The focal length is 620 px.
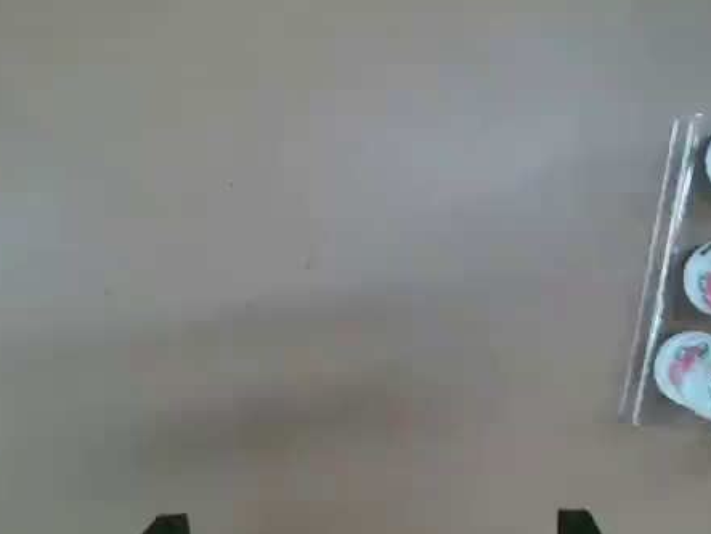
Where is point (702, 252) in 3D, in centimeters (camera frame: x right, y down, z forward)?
(30.3, -1.3, 51.6)

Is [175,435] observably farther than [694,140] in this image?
Yes

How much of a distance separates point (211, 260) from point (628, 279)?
390mm

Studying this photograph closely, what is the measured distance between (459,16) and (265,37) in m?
0.174

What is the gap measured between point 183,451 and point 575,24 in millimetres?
540

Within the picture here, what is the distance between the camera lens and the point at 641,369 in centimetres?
56.5

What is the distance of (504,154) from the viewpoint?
1.846 ft

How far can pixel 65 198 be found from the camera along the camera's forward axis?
0.600 meters

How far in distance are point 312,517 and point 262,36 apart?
454 mm

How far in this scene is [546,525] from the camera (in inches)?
22.98

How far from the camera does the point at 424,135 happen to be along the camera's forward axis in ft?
1.864

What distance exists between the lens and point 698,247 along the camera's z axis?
0.550 metres

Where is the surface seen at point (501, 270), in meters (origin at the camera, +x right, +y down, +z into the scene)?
(0.137, 0.003, 0.570)

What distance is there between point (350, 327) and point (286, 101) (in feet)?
0.703

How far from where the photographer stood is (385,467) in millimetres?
593

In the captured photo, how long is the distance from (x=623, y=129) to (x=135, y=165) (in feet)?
1.465

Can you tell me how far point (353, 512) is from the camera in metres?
0.599

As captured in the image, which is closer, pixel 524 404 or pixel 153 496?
pixel 524 404

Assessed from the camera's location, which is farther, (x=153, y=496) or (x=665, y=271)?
(x=153, y=496)

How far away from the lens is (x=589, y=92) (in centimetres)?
55.2

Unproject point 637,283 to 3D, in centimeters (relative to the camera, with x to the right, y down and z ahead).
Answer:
(26.5, 1.5, 55.9)
